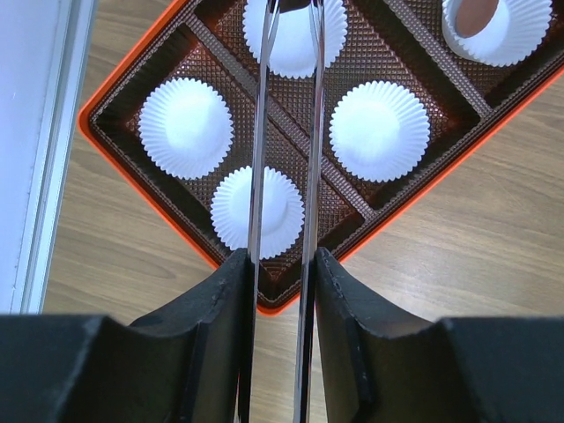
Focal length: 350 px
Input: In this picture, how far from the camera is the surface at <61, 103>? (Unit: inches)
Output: about 11.7 inches
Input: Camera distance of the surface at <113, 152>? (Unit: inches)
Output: about 9.6 inches
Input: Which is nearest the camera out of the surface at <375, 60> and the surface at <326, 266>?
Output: the surface at <326, 266>
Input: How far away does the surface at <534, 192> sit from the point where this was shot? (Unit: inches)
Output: about 11.2 inches
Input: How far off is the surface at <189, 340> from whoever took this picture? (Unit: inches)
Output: about 2.5 inches
